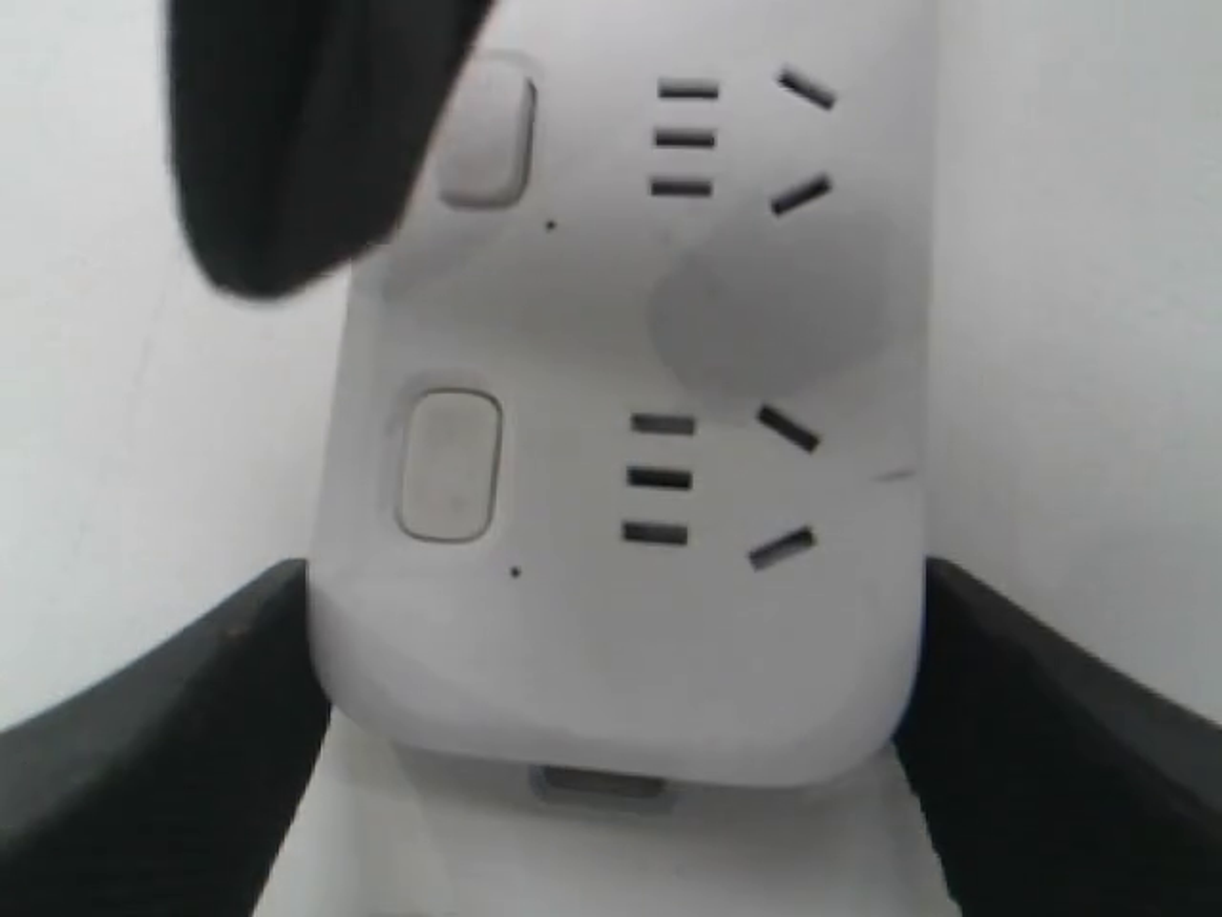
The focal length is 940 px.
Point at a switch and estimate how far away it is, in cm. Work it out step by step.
Position in the image: (451, 453)
Endpoints: (443, 542), (458, 391)
Size in the image = √((458 − 443)² + (542 − 391)²) = 152 px
Physical size ≈ 1.8 cm
Distance from the camera = focal length × physical size / size in the image = 940 × 1.8 / 152 = 11.1 cm
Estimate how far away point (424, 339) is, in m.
0.113
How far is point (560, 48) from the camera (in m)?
0.121
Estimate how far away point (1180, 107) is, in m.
0.141
